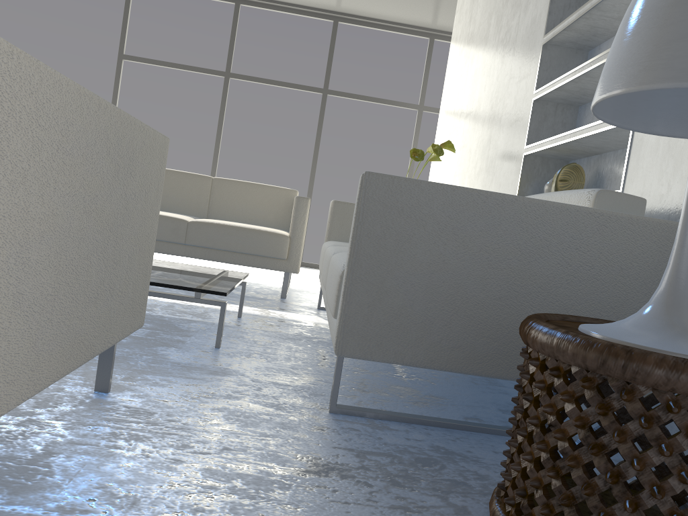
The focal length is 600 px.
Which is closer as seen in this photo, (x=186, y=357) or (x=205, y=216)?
(x=186, y=357)

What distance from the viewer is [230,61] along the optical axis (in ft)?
18.9

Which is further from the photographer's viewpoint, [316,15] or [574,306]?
[316,15]

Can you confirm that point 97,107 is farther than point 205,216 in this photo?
No

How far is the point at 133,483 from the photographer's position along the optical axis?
948 millimetres

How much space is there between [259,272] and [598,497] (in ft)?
13.3

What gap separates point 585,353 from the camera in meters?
0.82

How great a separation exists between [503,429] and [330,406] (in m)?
0.44

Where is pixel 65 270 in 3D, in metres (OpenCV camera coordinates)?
(-0.40, 0.02, 0.86)

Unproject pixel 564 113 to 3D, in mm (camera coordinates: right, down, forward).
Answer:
(1011, -663, 2730)

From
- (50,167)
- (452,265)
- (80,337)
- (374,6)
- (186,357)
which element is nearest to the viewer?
(50,167)

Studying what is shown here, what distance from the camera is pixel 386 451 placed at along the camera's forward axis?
1.26m

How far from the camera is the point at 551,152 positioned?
8.54 feet

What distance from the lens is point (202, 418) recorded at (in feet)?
4.21

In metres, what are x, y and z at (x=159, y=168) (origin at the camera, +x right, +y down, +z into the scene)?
(-0.40, -0.19, 1.29)

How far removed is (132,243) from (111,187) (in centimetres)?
20

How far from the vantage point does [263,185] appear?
3943 millimetres

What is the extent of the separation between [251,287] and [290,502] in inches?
108

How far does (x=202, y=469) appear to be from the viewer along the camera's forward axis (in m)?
1.04

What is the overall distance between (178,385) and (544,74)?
2.15 m

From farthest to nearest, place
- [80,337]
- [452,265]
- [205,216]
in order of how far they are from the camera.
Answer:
[205,216]
[452,265]
[80,337]

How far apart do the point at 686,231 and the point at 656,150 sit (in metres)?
0.85

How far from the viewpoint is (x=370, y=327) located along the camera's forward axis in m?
1.40
